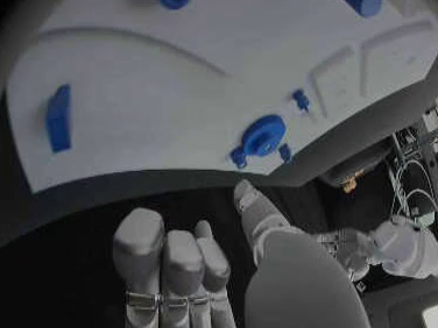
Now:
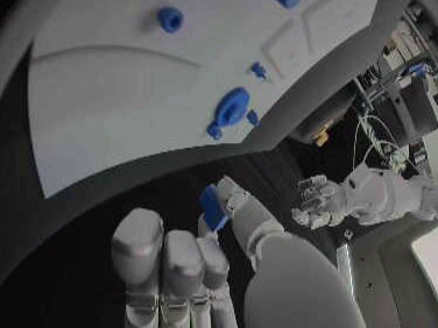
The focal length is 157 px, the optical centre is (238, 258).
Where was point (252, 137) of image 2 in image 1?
[280, 172]
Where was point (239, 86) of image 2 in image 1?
[275, 114]
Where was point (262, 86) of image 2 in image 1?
[302, 120]
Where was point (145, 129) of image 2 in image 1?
[150, 140]
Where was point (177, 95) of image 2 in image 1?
[194, 107]
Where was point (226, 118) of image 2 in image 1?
[255, 146]
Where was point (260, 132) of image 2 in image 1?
[290, 168]
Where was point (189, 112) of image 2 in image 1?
[209, 130]
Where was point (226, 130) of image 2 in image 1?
[253, 160]
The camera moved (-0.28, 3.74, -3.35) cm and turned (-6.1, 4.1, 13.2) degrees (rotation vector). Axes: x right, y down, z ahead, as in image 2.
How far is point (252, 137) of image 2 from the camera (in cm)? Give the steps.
In image 1: (280, 172)
Lens distortion: too large to triangulate
Depth ≈ 39.9 cm
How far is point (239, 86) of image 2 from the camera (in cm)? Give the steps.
In image 1: (275, 114)
Lens distortion: too large to triangulate
Depth ≈ 17.1 cm
